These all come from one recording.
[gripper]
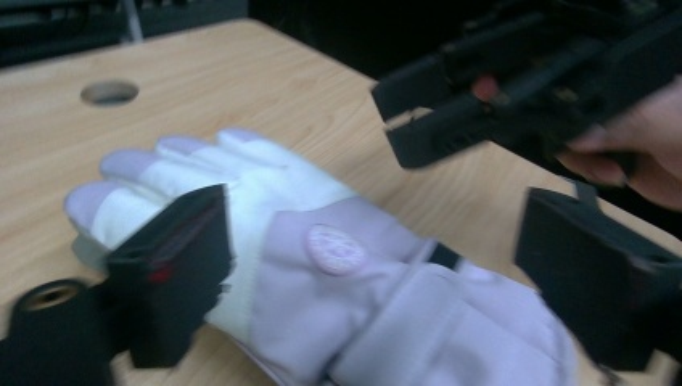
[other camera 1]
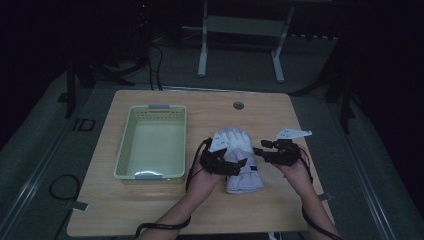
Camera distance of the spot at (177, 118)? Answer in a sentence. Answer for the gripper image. From where the picture was taken, the spot at (177, 118) is about 33.2cm away.
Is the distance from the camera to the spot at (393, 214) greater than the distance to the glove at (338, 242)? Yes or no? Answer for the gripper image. Yes.
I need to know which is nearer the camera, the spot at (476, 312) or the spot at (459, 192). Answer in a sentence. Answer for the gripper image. Of the spot at (459, 192) and the spot at (476, 312), the one nearer the lens is the spot at (476, 312).
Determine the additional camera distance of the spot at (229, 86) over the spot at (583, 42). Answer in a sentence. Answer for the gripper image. Along the optical axis, the spot at (229, 86) is offset behind the spot at (583, 42) by 24.9cm.
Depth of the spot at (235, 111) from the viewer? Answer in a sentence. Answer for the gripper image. From the lens, the spot at (235, 111) is about 35.4cm away.
